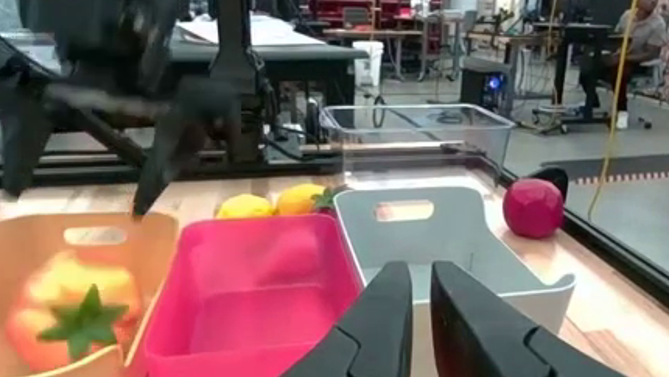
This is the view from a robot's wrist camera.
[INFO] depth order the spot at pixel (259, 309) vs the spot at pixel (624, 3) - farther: The spot at pixel (624, 3).
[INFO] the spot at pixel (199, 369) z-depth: 264 millimeters.
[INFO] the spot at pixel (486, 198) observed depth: 664 millimeters.
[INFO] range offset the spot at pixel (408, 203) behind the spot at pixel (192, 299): 63 millimeters.
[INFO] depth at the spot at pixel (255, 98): 701 millimeters.
